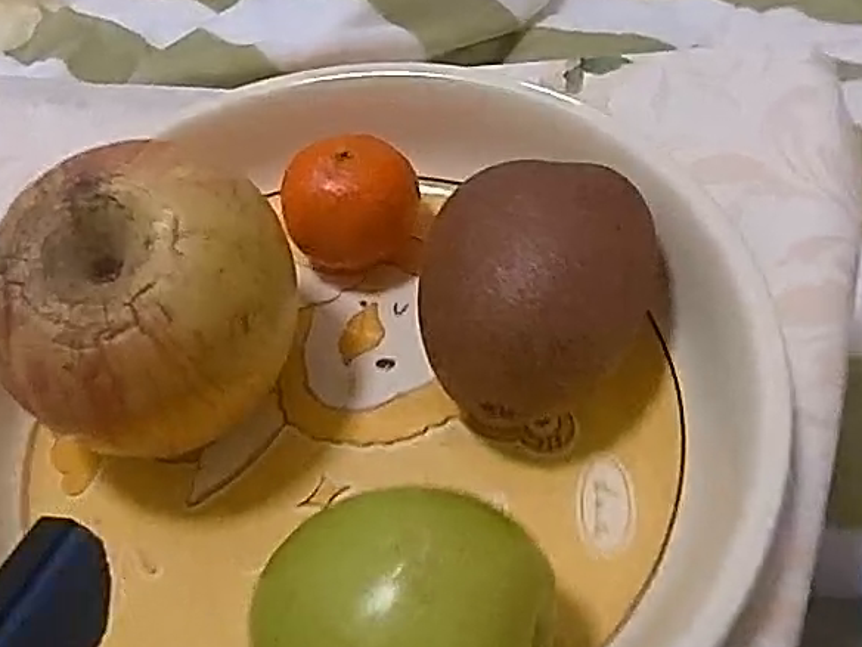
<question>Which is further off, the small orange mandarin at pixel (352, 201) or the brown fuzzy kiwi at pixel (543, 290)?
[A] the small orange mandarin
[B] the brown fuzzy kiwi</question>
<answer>A</answer>
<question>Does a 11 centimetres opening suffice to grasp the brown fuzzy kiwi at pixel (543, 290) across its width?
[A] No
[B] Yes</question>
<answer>B</answer>
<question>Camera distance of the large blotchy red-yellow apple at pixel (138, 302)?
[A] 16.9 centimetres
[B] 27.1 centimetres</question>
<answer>A</answer>
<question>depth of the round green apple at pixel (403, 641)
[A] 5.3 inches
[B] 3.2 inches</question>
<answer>A</answer>
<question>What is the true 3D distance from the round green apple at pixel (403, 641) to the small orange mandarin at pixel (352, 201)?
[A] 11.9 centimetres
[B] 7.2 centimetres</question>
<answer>A</answer>
